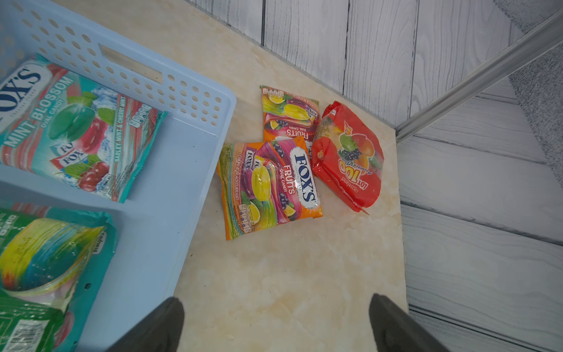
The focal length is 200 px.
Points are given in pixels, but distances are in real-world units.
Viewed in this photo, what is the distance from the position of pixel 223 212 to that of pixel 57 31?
26.2 centimetres

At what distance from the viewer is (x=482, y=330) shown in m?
0.310

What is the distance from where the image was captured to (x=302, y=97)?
0.390 metres

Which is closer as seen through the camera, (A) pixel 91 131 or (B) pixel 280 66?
(A) pixel 91 131

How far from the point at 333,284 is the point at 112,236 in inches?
11.90

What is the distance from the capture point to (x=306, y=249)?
1.035 feet

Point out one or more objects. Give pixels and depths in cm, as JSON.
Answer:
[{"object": "red bag", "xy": [349, 155], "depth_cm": 33.9}]

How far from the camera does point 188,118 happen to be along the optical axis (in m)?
0.290

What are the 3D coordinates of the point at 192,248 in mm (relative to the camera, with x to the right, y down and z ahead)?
(-108, 73, 252)

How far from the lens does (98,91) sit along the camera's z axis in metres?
0.248

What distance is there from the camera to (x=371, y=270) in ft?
1.157

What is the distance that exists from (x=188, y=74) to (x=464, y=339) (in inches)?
22.05

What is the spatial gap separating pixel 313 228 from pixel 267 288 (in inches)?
4.56

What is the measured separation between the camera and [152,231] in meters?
0.239

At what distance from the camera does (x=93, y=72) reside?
24.9cm

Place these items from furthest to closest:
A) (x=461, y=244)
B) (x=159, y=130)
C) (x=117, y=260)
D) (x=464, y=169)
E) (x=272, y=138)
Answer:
(x=464, y=169)
(x=461, y=244)
(x=272, y=138)
(x=159, y=130)
(x=117, y=260)

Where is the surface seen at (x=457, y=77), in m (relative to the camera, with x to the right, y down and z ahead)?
(0.391, -0.224, 0.430)
